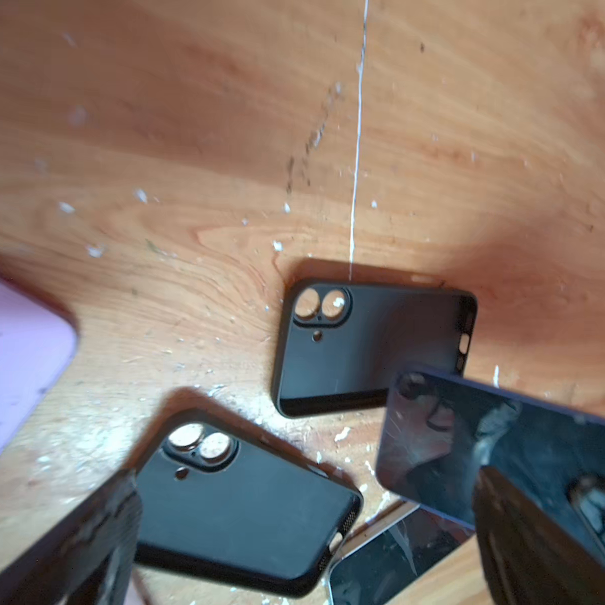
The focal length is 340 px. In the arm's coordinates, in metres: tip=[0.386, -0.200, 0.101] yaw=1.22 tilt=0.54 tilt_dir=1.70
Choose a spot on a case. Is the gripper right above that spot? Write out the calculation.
Case: pixel (369, 346)
Where the gripper would land: (214, 364)
Gap right in the image ≈ 0.093 m
Gap up in the image ≈ -0.006 m (as if seen from straight overhead; perspective puts the point's pixel above the landing spot)
Image right, in the arm's axes = (cos(yaw), sin(yaw)) = (cos(1.22), sin(1.22)) = (0.344, 0.939)
Image up, in the arm's axes = (-sin(yaw), cos(yaw)) = (-0.939, 0.344)
Move = gap right · image right + gap up · image up = 0.093 · (0.344, 0.939) + (-0.006) · (-0.939, 0.344) = (0.038, 0.085) m
Goal = tip + move = (0.386, -0.200) + (0.038, 0.085) = (0.424, -0.115) m
Distance to move = √(0.038² + 0.085²) = 0.093 m
Lined up (within 0.02 m)? 0.093 ≥ 0.02, so no
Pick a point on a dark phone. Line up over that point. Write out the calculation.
Dark phone: pixel (490, 445)
Where the gripper would land: (214, 364)
Gap right in the image ≈ 0.118 m
Gap up in the image ≈ -0.039 m
Image right, in the arm's axes = (cos(yaw), sin(yaw)) = (cos(1.22), sin(1.22)) = (0.344, 0.939)
Image up, in the arm's axes = (-sin(yaw), cos(yaw)) = (-0.939, 0.344)
Move = gap right · image right + gap up · image up = 0.118 · (0.344, 0.939) + (-0.039) · (-0.939, 0.344) = (0.077, 0.097) m
Goal = tip + move = (0.386, -0.200) + (0.077, 0.097) = (0.463, -0.103) m
Distance to move = √(0.077² + 0.097²) = 0.124 m
Lined up to begin with (within 0.02 m)? 0.124 ≥ 0.02, so no
